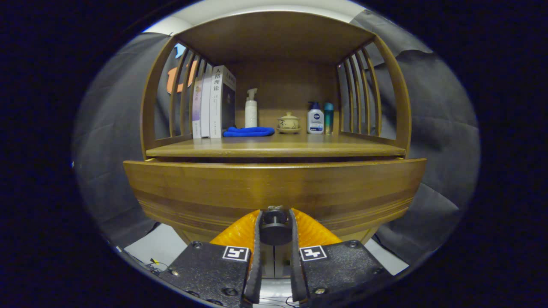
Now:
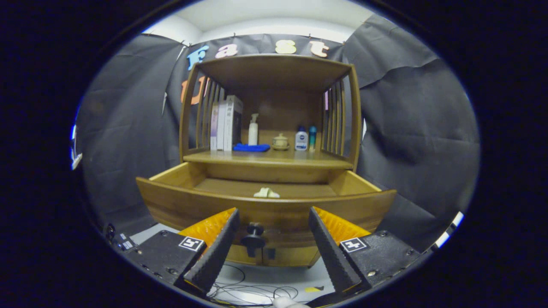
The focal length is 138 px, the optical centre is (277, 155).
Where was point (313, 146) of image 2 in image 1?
[330, 127]
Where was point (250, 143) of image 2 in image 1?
[247, 125]
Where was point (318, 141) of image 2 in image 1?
[336, 122]
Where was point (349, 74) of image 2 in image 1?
[374, 41]
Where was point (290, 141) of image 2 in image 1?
[302, 122]
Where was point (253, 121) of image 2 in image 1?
[250, 98]
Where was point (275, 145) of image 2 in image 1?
[283, 127]
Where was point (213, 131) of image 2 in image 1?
[195, 113]
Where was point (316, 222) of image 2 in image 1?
on the gripper
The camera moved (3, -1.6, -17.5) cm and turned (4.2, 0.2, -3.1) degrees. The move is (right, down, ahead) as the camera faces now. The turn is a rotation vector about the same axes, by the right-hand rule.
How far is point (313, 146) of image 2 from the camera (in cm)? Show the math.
Same point in image 1: (330, 127)
Lens distortion: too large to triangulate
Depth by eye ≈ 68.1 cm
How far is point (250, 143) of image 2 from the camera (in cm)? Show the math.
Same point in image 1: (247, 125)
Lens distortion: too large to triangulate
Depth by eye ≈ 65.5 cm
